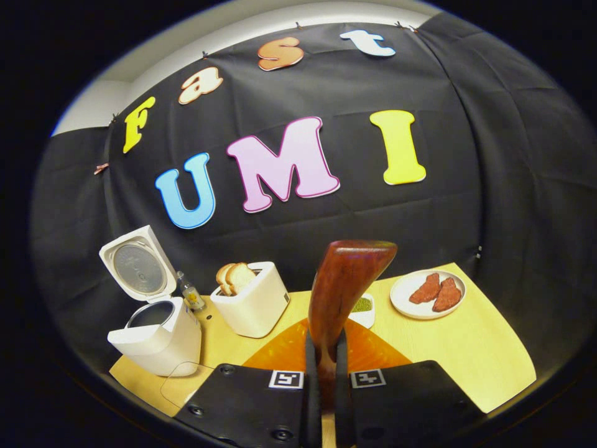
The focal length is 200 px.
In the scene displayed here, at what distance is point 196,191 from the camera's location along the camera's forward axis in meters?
0.72

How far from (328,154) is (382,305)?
525 millimetres

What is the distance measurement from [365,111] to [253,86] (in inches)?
17.22

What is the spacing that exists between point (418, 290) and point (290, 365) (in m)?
0.46

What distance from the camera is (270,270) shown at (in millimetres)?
534

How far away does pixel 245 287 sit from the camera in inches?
17.74

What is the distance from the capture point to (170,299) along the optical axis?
47.6 centimetres

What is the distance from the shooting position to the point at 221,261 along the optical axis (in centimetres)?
78.4

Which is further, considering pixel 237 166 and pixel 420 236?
pixel 237 166

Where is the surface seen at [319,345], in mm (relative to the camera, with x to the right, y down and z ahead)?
(10, 79, 94)

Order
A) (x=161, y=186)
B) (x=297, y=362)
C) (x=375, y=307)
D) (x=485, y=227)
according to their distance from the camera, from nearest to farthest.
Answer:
(x=297, y=362) < (x=375, y=307) < (x=485, y=227) < (x=161, y=186)

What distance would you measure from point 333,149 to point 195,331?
749 millimetres

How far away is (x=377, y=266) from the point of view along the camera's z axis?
76mm

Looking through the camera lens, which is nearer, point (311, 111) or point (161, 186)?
point (311, 111)

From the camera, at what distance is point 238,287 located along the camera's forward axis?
456 millimetres

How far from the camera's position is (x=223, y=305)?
1.384 ft

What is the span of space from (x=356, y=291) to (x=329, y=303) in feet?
0.05

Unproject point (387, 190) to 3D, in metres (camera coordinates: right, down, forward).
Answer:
(0.283, -0.125, 0.585)

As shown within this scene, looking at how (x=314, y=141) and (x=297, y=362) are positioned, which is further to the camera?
(x=314, y=141)

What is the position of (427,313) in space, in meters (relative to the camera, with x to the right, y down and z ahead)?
(0.276, 0.224, 0.328)

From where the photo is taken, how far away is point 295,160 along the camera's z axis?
62.0 cm

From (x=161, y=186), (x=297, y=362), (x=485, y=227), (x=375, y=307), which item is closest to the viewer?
(x=297, y=362)

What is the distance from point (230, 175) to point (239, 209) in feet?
0.48
